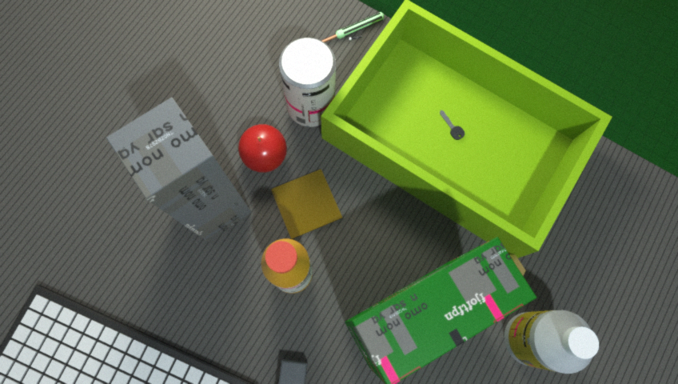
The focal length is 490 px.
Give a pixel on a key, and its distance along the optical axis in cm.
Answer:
(454,129), 67.7 cm

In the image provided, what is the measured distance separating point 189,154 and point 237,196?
0.14 meters

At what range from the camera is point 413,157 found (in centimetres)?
66.9

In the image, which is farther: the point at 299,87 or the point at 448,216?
the point at 448,216

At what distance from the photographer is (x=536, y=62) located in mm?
1541

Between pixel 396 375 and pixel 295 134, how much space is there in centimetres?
36.8

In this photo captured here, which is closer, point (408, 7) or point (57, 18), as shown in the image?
point (408, 7)

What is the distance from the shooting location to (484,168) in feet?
2.19

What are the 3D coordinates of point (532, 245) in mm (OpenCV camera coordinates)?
(223, 61, 568)

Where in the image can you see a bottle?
[287,266]

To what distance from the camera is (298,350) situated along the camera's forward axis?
604 mm

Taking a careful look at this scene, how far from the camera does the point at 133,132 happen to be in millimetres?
432

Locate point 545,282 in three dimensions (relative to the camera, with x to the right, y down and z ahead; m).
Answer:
(0.265, 0.115, 0.632)

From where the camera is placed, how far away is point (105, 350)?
58.3 cm

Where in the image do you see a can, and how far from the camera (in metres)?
(308, 79), 0.564 metres

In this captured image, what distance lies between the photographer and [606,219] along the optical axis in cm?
65.5

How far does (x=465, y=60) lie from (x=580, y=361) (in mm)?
394

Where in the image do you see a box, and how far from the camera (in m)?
(178,171), 0.423 m

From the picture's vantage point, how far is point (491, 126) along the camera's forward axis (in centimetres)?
68.3

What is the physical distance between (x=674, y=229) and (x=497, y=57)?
1.078 ft

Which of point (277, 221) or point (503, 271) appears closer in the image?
point (503, 271)
